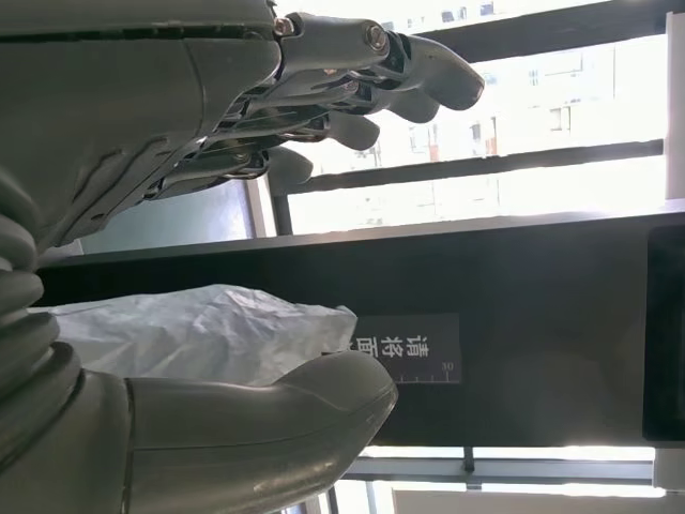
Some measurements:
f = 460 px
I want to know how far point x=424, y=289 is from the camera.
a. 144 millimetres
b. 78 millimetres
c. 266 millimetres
c.
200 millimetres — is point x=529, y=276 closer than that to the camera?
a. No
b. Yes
a.
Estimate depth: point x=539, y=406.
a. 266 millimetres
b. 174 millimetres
a.
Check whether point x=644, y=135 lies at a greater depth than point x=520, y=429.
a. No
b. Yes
b.
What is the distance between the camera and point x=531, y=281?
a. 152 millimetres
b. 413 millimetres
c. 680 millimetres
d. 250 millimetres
d.
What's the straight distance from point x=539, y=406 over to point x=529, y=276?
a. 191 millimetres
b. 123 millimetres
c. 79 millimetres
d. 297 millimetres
c.
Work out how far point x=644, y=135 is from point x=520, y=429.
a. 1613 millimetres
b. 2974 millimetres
a.
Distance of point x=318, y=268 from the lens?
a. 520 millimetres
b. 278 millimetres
b.
